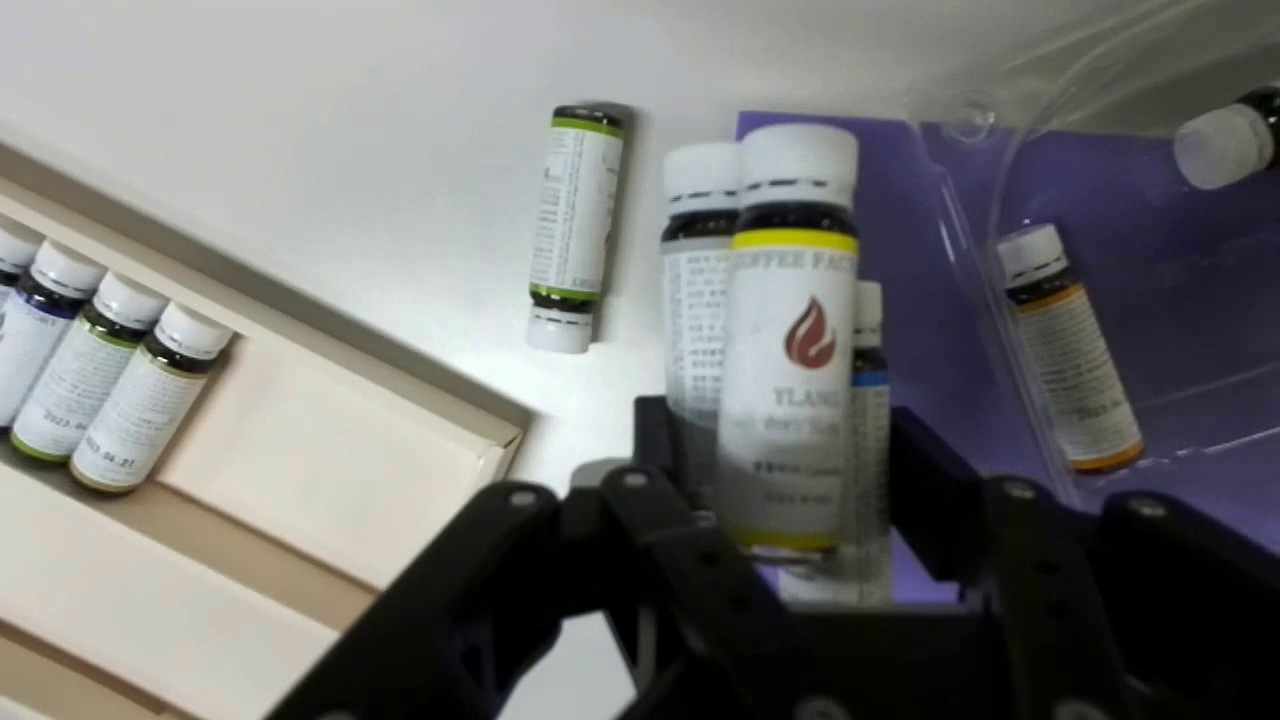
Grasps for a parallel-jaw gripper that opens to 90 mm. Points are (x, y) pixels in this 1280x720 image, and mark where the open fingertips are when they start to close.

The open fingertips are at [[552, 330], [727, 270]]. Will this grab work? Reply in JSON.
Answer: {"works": false, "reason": "finger_hits_object"}

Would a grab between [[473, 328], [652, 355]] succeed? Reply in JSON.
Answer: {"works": true}

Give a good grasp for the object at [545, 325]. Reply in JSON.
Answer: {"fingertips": [[512, 223], [643, 245]]}

